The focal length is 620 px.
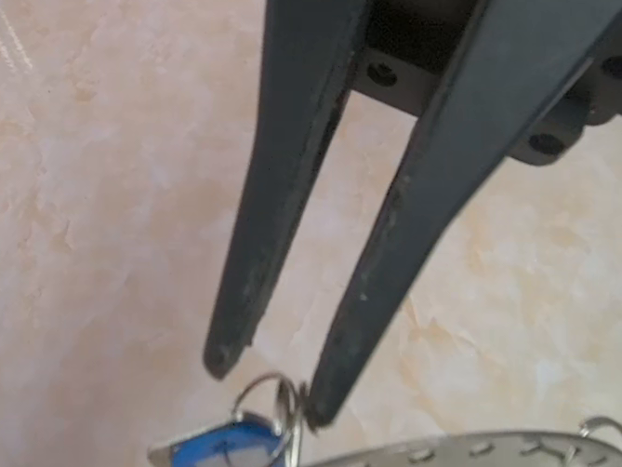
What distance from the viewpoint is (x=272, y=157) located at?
95 mm

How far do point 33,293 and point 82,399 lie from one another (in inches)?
3.30

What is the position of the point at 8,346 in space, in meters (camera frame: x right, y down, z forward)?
(-0.184, 0.062, 0.379)

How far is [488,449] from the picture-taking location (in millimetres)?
117

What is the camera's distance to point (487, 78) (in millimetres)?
92

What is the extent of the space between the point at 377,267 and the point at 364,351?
0.012 m

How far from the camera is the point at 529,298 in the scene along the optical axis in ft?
1.168

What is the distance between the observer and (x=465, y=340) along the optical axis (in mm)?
346

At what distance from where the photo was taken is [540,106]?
0.092 meters

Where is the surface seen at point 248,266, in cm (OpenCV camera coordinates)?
(-1.0, 0.4, 9.6)

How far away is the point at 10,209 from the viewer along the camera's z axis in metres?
0.442

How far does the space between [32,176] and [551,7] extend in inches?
17.43

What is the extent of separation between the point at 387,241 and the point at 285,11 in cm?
3.6

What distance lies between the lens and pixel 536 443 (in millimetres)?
118

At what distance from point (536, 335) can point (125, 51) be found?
393 mm

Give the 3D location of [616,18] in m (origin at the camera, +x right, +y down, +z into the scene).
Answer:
(0.045, -0.030, 0.092)

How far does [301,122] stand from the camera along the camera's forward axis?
0.095 metres
